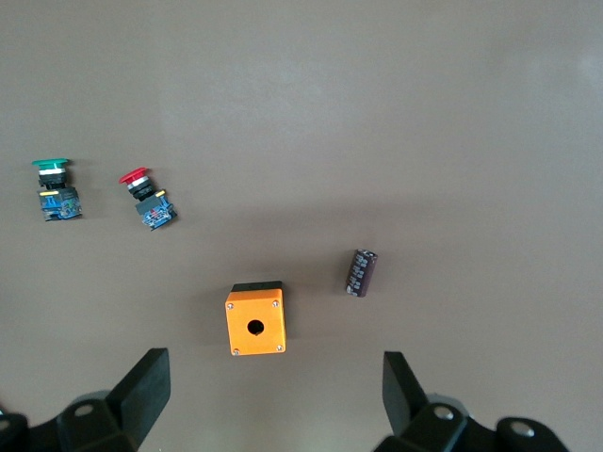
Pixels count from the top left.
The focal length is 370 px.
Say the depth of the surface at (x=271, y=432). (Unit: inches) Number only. 23.2
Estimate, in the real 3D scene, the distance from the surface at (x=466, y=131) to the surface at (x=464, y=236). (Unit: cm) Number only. 14.7
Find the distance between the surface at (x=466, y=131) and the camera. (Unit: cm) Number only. 48.7
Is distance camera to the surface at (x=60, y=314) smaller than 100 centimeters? Yes.
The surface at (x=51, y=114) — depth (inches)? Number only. 18.4
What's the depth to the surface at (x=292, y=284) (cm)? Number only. 53.0
